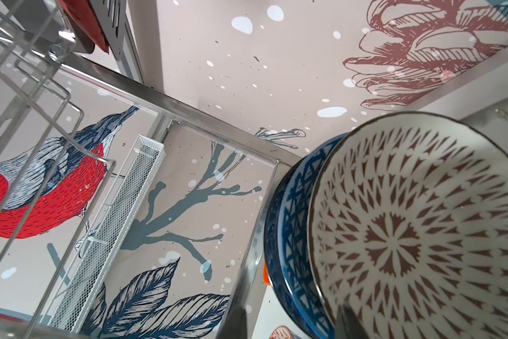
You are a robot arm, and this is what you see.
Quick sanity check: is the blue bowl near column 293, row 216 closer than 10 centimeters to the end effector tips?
yes
